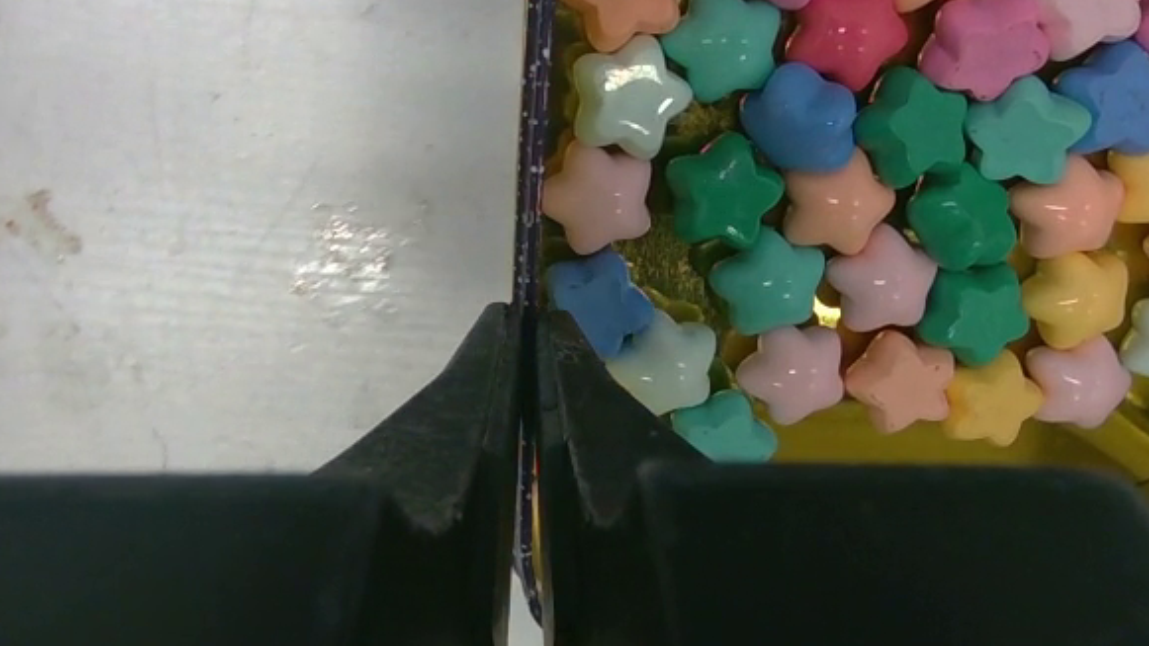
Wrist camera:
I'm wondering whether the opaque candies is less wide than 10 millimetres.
No
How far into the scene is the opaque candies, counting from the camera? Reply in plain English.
The estimated depth of the opaque candies from the camera is 167 millimetres.
